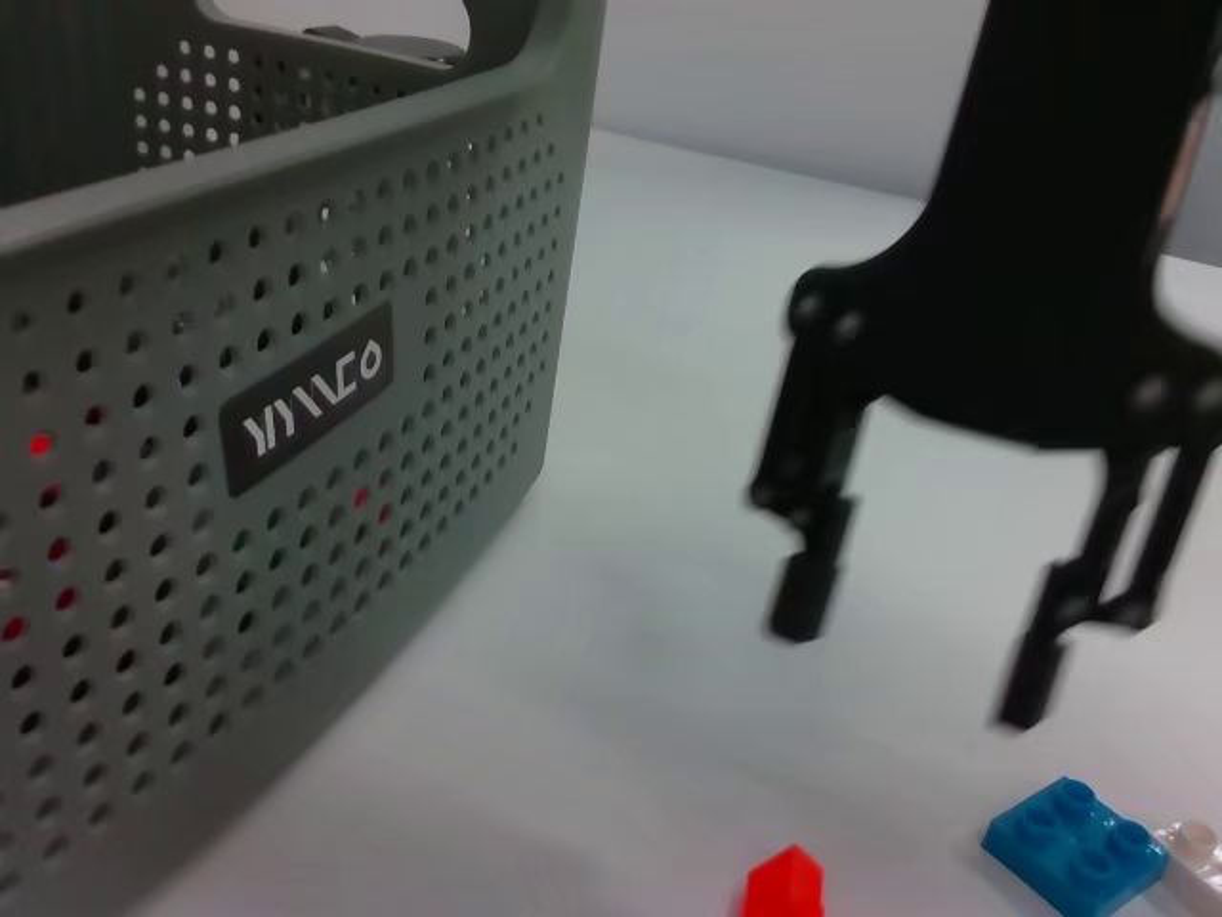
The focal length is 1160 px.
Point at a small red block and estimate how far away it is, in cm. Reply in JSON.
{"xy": [787, 883], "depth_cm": 26.4}
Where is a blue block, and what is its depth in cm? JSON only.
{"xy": [1089, 858], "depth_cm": 28.5}
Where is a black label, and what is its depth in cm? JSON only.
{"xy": [281, 415], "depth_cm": 23.3}
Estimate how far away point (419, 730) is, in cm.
30.7
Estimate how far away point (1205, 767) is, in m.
0.328
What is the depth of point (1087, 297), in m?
0.199
